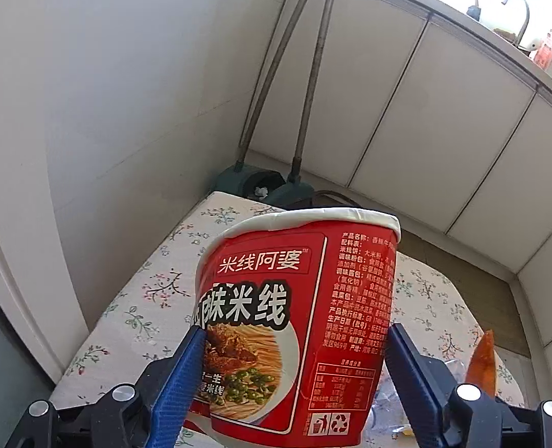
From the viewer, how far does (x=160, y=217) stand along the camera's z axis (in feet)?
2.204

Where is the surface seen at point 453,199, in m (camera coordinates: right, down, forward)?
(0.599, -0.093, 0.952)

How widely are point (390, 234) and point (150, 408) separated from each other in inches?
3.87

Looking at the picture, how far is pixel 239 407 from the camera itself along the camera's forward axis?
9.3 cm

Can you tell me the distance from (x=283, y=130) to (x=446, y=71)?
0.546 metres

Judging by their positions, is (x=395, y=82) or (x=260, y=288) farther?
(x=395, y=82)

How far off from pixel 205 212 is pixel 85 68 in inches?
10.94

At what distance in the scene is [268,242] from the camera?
0.381 ft

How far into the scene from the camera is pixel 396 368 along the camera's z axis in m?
0.093

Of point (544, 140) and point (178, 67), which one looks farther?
point (544, 140)

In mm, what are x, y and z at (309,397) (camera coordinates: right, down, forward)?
(10, 55, 89)

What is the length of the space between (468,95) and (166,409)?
100.5 cm

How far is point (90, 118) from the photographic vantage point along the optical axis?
343mm

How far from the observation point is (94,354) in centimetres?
25.7

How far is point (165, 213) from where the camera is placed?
693mm

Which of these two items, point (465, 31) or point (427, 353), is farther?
point (465, 31)

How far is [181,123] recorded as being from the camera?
596 millimetres

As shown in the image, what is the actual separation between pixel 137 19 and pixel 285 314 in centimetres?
42.3

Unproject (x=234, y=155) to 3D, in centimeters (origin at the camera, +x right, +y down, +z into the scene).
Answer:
(-13.5, -22.2, 100.0)

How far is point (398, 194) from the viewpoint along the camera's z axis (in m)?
1.007

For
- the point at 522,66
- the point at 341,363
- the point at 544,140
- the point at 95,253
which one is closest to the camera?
the point at 341,363

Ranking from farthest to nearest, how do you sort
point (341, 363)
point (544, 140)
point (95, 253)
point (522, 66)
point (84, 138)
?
point (544, 140), point (522, 66), point (95, 253), point (84, 138), point (341, 363)

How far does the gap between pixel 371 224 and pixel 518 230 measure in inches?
46.35
